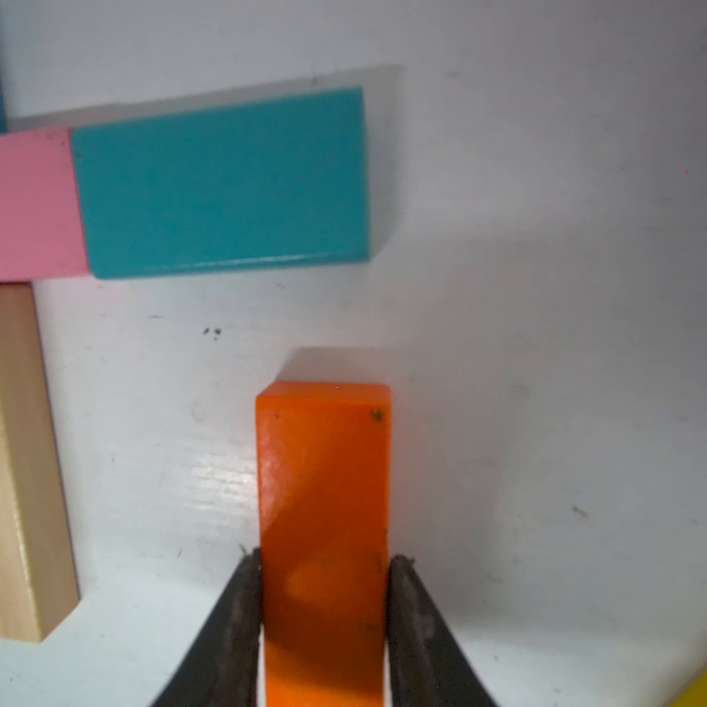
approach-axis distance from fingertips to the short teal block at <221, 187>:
2.2cm
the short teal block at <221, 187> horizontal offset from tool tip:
left by 2.3cm
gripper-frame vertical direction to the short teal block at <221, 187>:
up
